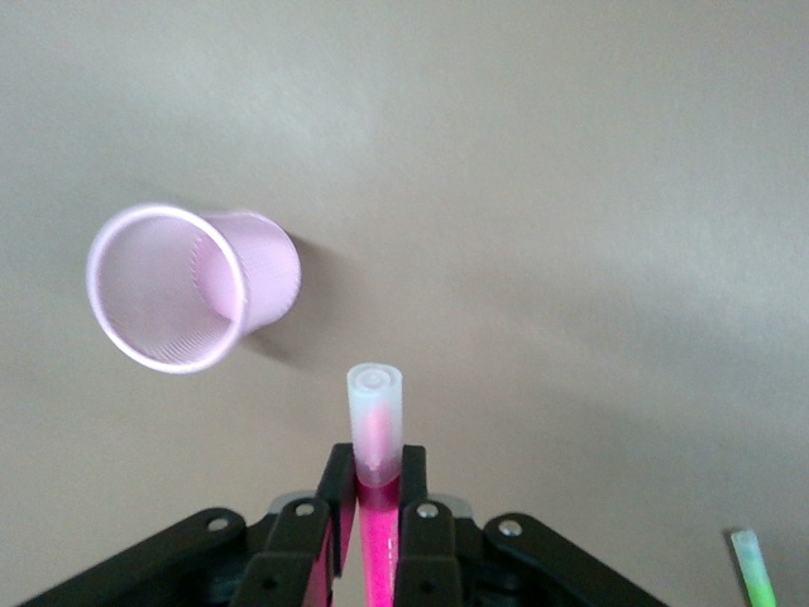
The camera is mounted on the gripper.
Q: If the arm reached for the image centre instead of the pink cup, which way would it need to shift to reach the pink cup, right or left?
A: left
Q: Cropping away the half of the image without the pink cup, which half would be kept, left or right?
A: left
